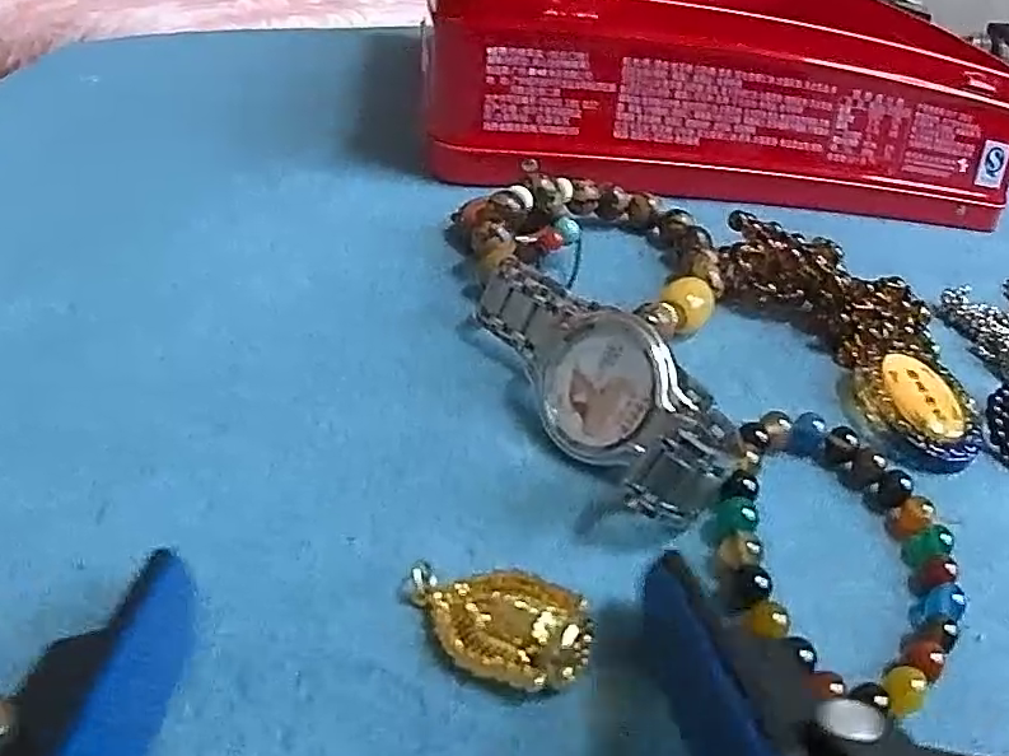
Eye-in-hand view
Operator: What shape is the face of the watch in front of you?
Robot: The watch face is round.
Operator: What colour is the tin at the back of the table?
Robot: Bright red
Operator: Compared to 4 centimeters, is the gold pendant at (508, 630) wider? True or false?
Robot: false
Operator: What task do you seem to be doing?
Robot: Picking up or sorting jewellery
